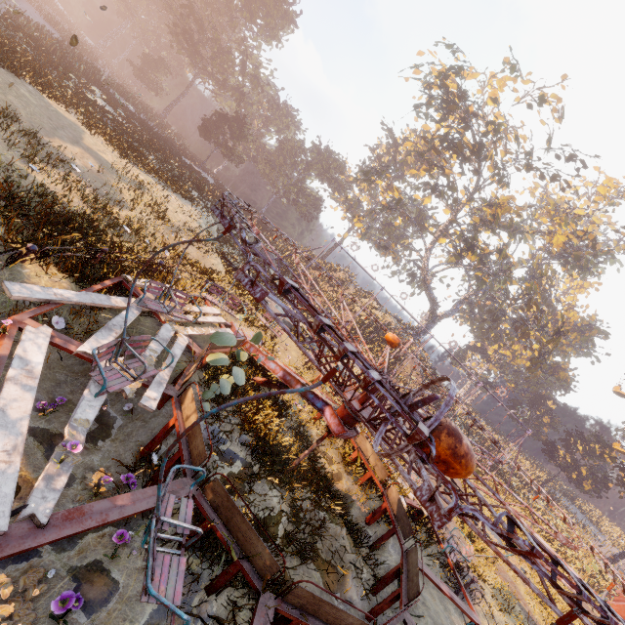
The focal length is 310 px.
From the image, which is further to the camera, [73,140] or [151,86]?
[151,86]

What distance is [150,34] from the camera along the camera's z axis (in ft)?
187

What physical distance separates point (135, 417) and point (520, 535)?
25.4m

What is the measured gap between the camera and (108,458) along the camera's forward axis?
211 inches

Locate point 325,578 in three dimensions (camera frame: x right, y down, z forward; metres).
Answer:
(0.29, 5.80, 6.81)

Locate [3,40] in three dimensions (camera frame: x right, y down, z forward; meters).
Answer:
(-15.14, -13.32, 15.30)

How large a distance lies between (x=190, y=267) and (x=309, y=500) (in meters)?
9.95

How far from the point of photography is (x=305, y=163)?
188 feet

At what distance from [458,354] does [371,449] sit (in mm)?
61702

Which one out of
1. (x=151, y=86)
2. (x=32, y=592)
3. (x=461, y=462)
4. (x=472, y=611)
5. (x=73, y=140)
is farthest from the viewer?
(x=151, y=86)

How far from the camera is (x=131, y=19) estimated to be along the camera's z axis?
57156 millimetres

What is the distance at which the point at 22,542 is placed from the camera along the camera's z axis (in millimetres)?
2863

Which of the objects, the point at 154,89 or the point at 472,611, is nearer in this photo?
the point at 472,611

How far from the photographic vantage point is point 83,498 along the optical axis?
4527mm

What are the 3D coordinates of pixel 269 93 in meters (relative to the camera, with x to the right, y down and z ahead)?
(-7.41, -37.40, 53.31)

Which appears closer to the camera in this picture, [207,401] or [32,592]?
[32,592]

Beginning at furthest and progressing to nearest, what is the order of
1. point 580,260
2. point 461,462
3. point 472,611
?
point 580,260 → point 472,611 → point 461,462

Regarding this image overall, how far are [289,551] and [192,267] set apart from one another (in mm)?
11142

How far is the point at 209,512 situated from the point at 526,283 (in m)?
34.3

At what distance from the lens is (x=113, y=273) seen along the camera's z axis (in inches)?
336

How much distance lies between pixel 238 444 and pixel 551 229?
42.6m

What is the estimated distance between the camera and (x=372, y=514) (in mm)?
8969

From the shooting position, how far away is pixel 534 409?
55.4m
